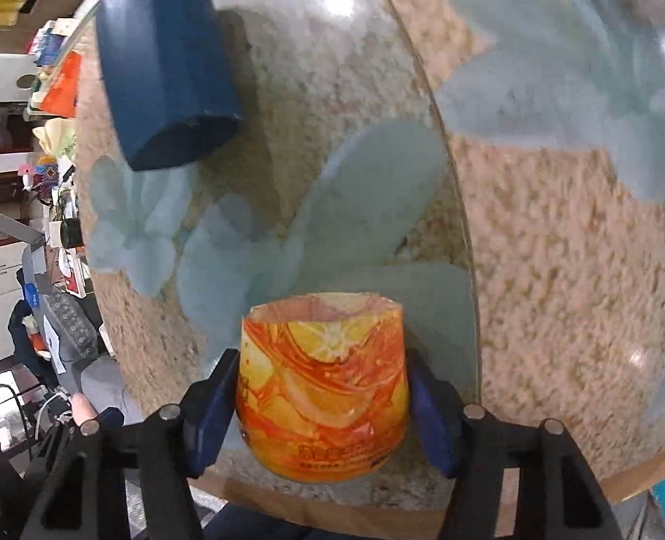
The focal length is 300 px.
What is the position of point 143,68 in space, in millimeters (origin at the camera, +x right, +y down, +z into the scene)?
(-79, -87, 83)

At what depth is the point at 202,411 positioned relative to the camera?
0.233ft

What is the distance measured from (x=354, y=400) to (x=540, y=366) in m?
0.098

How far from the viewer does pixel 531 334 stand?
4.26 inches

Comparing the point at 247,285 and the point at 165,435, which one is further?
the point at 247,285

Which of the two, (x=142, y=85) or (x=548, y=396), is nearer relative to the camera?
(x=142, y=85)

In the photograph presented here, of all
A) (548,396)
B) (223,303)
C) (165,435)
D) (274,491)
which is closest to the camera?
(165,435)

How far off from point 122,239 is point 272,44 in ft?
0.599

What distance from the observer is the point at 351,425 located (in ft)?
0.245

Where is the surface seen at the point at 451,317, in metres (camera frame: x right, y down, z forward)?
(0.052, 0.021, 0.120)

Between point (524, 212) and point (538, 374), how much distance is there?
76 millimetres

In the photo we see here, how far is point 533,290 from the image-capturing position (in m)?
0.105

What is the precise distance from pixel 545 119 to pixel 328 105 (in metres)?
0.098

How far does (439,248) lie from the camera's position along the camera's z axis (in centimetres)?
11.7

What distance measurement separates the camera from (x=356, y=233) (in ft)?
0.419

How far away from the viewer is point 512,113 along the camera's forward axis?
9.3 centimetres

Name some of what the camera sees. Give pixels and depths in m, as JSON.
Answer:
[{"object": "orange cup", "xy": [323, 386], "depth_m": 0.075}]

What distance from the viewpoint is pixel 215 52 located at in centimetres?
10.3
